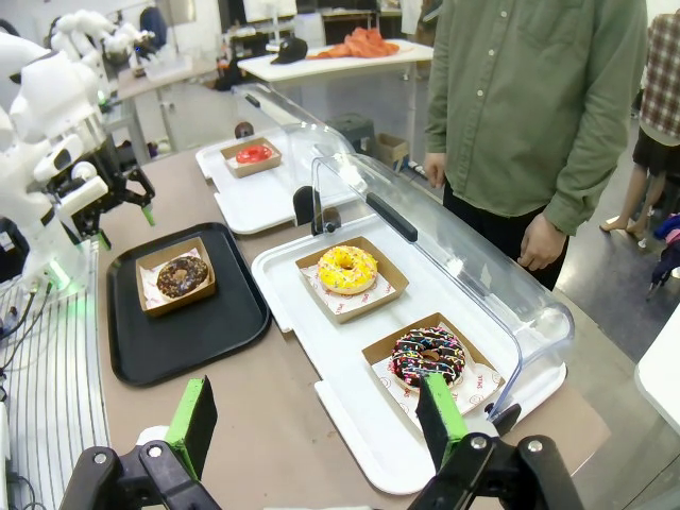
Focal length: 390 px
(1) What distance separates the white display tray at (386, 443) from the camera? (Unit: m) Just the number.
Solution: 0.417
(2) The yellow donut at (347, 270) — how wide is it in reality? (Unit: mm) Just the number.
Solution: 90
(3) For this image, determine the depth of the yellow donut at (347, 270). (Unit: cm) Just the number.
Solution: 61.1
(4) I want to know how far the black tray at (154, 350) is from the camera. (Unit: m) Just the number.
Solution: 0.537
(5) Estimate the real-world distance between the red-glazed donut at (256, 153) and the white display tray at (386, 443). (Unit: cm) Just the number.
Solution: 77.1
